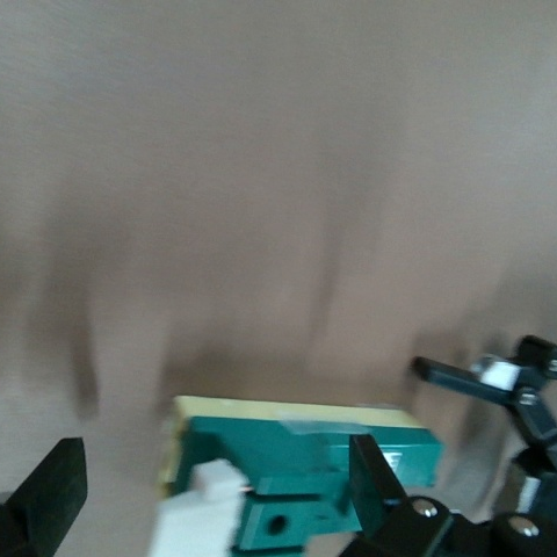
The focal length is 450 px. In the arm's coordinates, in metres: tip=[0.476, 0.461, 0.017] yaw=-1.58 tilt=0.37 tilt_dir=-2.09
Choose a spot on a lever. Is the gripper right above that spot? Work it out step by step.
Lever: pixel (204, 511)
Going straight down, the gripper lands at: (218, 443)
Gap right in the picture ≈ -0.012 m
Gap up in the picture ≈ -0.003 m
Picture right, in the arm's axes = (cos(yaw), sin(yaw)) = (cos(-1.58), sin(-1.58)) = (-0.009, -1.000)
Picture up, in the arm's axes = (-sin(yaw), cos(yaw)) = (1.000, -0.009)
Move = gap right * picture right + gap up * picture up = -0.012 * (-0.009, -1.000) + (-0.003) * (1.000, -0.009) = (-0.003, 0.012) m
Target = tip + move = (0.476, 0.461) + (-0.003, 0.012) = (0.473, 0.473) m
Length of the move = sqrt((-0.003)^2 + 0.012^2) = 0.012 m
Lined up (within 0.02 m)? 0.012 < 0.02, so yes
